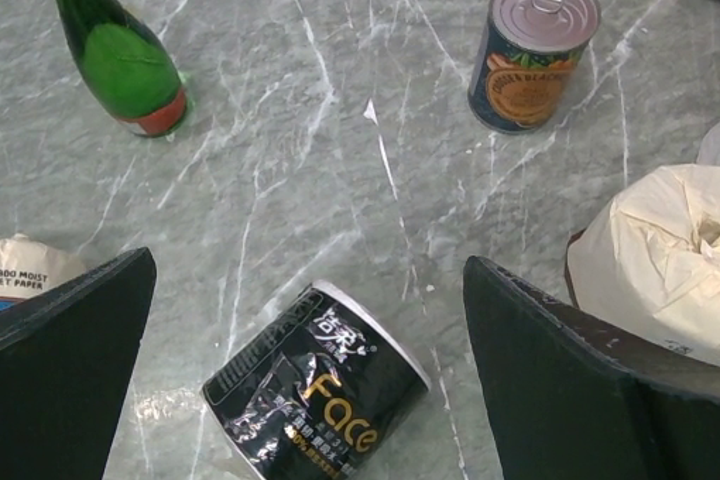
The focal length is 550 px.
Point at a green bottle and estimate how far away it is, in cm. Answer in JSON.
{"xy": [124, 64], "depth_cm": 40.8}
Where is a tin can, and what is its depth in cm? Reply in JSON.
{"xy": [542, 24], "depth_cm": 37.5}
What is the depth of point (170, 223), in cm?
45.2
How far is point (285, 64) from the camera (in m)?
0.509
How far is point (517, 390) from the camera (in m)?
0.107
